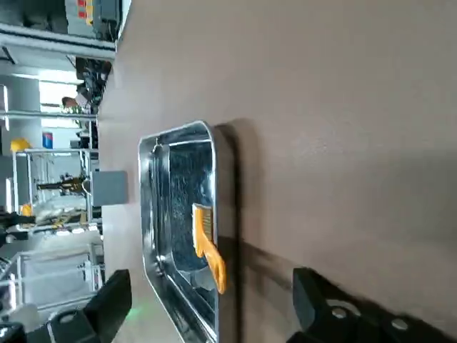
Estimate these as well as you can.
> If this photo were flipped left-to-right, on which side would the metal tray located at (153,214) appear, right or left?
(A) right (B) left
A
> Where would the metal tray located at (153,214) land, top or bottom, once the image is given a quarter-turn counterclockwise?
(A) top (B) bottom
B
